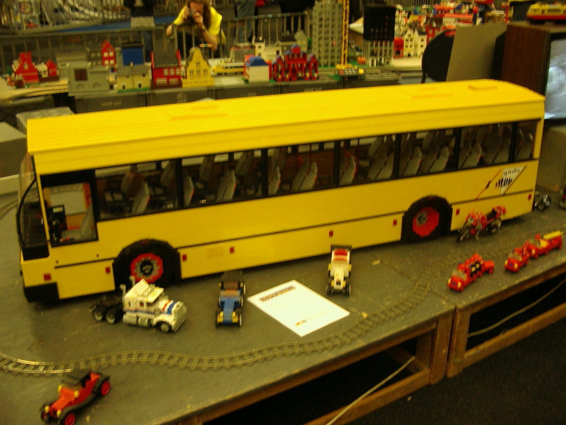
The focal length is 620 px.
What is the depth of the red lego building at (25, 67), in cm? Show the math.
Endpoints: (27, 51), (27, 83)
Real size: about 19.1 cm
Size in pixels = 83 - 51 = 32 px
Distance = focal length * real size / size in pixels = 620 * 19.1 / 32 = 370.1 cm
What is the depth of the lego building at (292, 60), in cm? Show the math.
Endpoints: (272, 63), (318, 62)
Real size: about 26.2 cm
Size in pixels = sqrt((318 - 272)^2 + (63 - 62)^2) = 46 px
Distance = focal length * real size / size in pixels = 620 * 26.2 / 46 = 353.1 cm
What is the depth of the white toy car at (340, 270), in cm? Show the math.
Endpoints: (341, 245), (338, 292)
Real size: about 16.7 cm
Size in pixels = sqrt((341 - 338)^2 + (292 - 245)^2) = 47 px
Distance = focal length * real size / size in pixels = 620 * 16.7 / 47 = 220.3 cm
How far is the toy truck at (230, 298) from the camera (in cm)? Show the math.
Endpoints: (234, 270), (227, 325)
Real size: about 18.0 cm
Size in pixels = sqrt((234 - 227)^2 + (325 - 270)^2) = 55 px
Distance = focal length * real size / size in pixels = 620 * 18.0 / 55 = 202.9 cm
